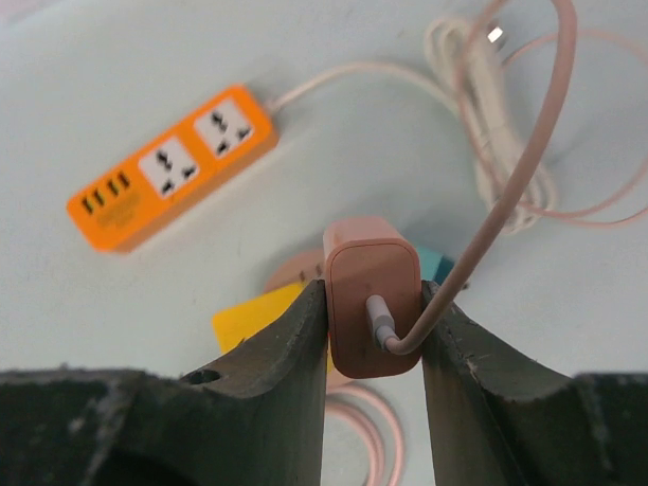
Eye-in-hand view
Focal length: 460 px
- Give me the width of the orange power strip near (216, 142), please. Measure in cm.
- 5.3 cm.
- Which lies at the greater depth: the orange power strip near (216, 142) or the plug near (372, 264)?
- The orange power strip.
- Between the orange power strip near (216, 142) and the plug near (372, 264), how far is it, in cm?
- 25.3 cm.
